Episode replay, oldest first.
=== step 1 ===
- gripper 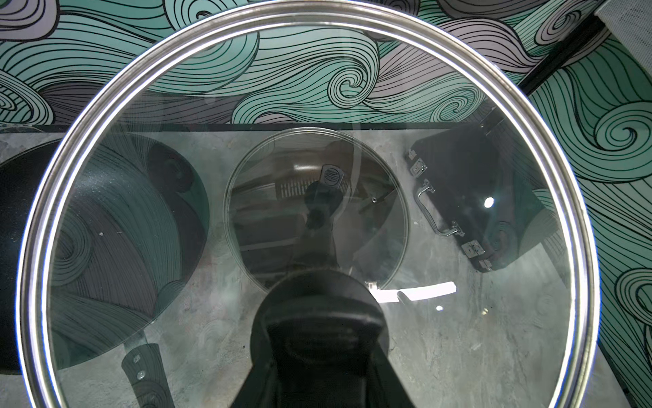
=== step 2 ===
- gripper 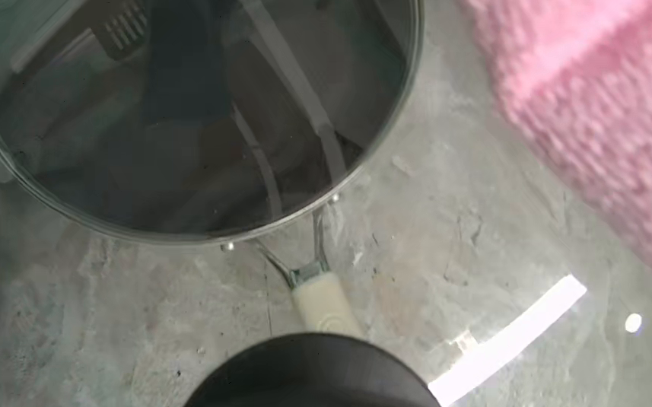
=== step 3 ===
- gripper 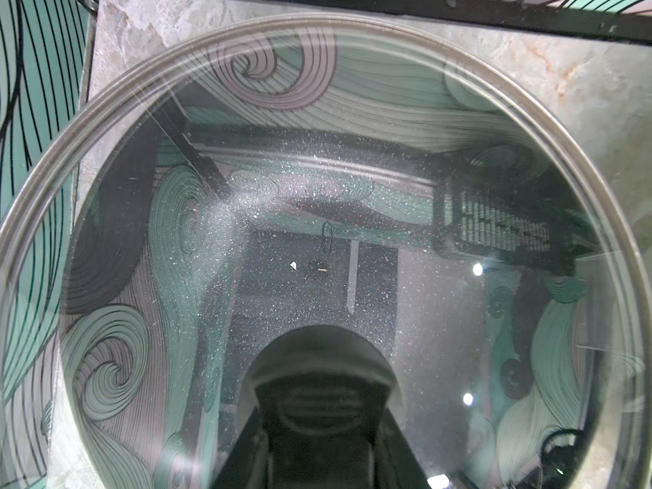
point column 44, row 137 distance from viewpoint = 267 mm
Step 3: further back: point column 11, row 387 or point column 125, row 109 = point column 11, row 387
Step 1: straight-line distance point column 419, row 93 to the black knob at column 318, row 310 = 657 mm
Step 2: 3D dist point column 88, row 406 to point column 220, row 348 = 100 mm
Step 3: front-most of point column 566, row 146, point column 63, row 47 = point column 566, row 146
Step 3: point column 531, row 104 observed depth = 129 mm
